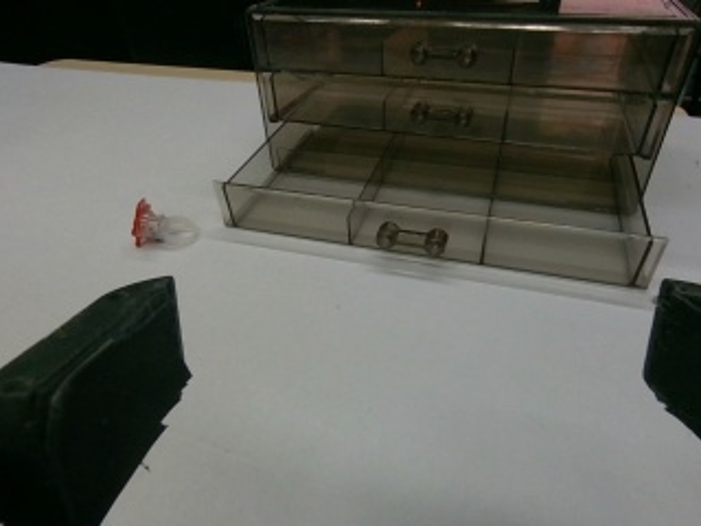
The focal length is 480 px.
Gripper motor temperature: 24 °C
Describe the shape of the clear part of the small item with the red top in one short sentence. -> It is shaped like a ring.
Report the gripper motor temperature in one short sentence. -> The gripper motor temperature is 24 °C.
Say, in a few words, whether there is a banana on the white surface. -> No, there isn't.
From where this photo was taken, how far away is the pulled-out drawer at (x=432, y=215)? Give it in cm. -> roughly 22.7 cm
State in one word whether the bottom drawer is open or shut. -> Open
